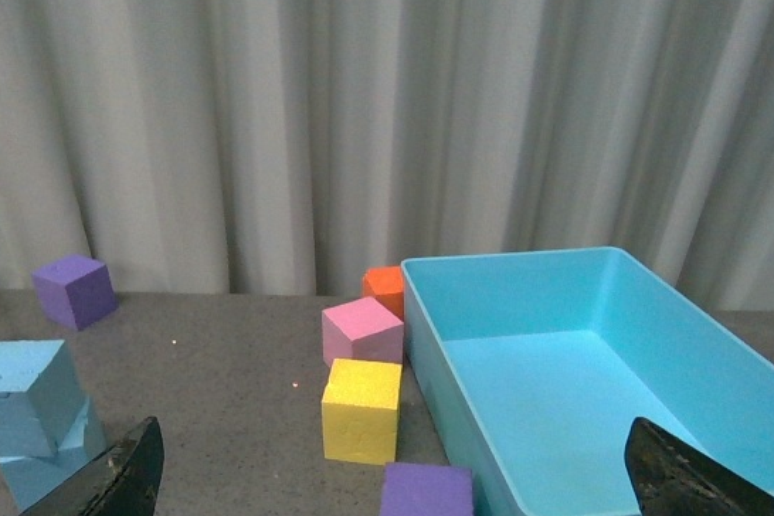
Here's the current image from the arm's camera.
Hey, can you tell me if the purple foam cube @ 73,285 is wider than 0.06 m? -> Yes.
If the robot picked up the turquoise bin @ 542,349, would it need to carry it left or right to reach the blue block @ 16,399? -> Left.
Compared to the turquoise bin @ 542,349, does the purple foam cube @ 73,285 lie to the left or the right in this wrist-camera image? -> Left.
Measured from the purple foam cube @ 73,285, is the blue block @ 16,399 up or down in the camera frame? -> Down.
With the camera as the reference point, is the purple foam cube @ 73,285 closer or farther than the blue block @ 16,399? -> Farther.
If someone dragged the blue block @ 16,399 to the turquoise bin @ 542,349, would that drag bring the object closer to the camera or farther from it? -> Farther.
